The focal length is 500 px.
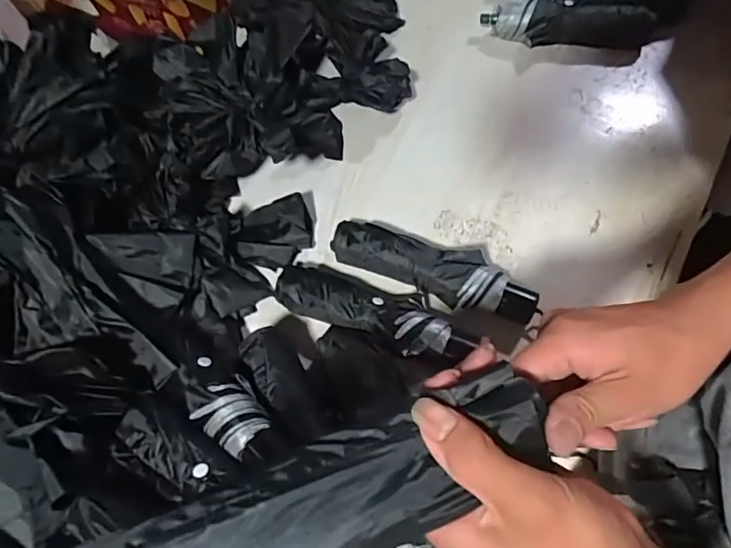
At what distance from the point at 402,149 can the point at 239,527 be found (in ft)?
1.746

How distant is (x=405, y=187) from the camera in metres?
0.639

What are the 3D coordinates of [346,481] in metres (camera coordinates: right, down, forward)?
(-0.008, 0.097, 0.234)

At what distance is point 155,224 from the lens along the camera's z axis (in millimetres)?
574

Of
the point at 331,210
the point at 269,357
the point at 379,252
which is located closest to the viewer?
the point at 269,357

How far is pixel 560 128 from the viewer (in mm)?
644

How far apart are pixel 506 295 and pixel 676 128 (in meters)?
0.335

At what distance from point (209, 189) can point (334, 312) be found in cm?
21.7

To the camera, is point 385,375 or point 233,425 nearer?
point 233,425

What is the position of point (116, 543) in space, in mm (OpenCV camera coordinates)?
(-107, 117, 224)

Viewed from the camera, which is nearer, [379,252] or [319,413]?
[319,413]

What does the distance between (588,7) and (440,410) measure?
648 mm

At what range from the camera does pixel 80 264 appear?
1.623 feet

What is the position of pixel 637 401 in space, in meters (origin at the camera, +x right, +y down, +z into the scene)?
(0.145, 0.068, 0.257)

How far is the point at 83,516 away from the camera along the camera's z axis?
1.387ft

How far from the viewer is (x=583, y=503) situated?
8.65 inches

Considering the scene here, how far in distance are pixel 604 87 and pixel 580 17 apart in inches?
3.91

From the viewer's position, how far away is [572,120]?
64.5 centimetres

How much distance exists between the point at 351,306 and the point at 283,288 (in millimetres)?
83

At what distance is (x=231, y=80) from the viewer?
1.890ft

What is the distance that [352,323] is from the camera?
54.4 centimetres

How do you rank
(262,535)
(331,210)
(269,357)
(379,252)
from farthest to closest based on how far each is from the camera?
(331,210) → (379,252) → (269,357) → (262,535)

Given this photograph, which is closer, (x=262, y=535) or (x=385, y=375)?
(x=262, y=535)
